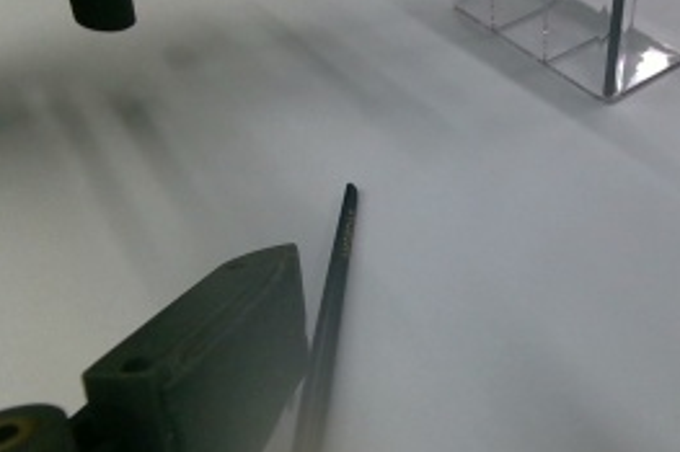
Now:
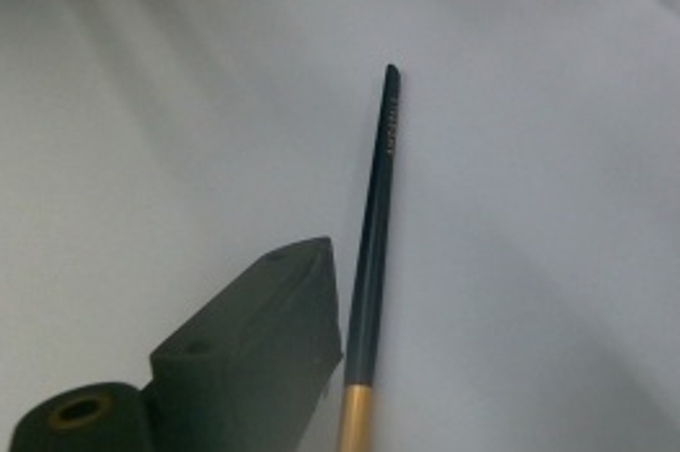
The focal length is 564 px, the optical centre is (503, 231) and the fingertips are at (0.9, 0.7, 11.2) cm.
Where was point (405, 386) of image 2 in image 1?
out of view
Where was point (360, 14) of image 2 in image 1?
[325, 145]
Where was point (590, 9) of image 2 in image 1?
[524, 132]
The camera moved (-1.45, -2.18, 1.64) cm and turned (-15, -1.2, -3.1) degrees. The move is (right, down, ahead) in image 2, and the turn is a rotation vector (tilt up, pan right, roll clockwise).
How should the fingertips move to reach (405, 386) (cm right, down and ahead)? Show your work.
In image 1: out of view, so can't triangulate
Estimated depth ≈ 14.8 cm
Right of the camera = (x − centre x) × depth / focal length = (405 − 503) × 14.8 / 564 = -2.6 cm
Down from the camera = (y − centre y) × depth / focal length = (386 − 231) × 14.8 / 564 = 4.1 cm
From the fingertips = (right, down, depth) − fingertips = (-2.6, 4.1, 14.8) − (0.9, 0.7, 11.2) = (-3.5, 3.4, 3.6) cm
Between the fingers? no
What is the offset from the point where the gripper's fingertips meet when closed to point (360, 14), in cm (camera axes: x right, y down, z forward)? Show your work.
In image 1: (325, 145)
Lens distortion: small
Without the rotation = (325, 145) rotated by (15, 1.2, 3.1) degrees = (334, -25)
Parallax in y = -25 − 14 = -39 px
Pixels from centre = -25 − 231 = -256 px
Depth = (focal length × move down − pixels from centre × move ahead) / parallax = (564 × (-2.18) − (-256) × 1.64) / (-39) = (-1229.52 − (-419.84)) / (-39) = -809.68 / (-39) = 20.8 cm
Right of the camera = (x − centre x) × depth / focal length = (360 − 503) × 20.8 / 564 = -5.3 cm
Down from the camera = (y − centre y) × depth / focal length = (14 − 231) × 20.8 / 564 = -8.0 cm
From the fingertips = (right, down, depth) − fingertips = (-5.3, -8.0, 20.8) − (0.9, 0.7, 11.2) = (-6.2, -8.7, 9.6) cm
Between the fingers? no
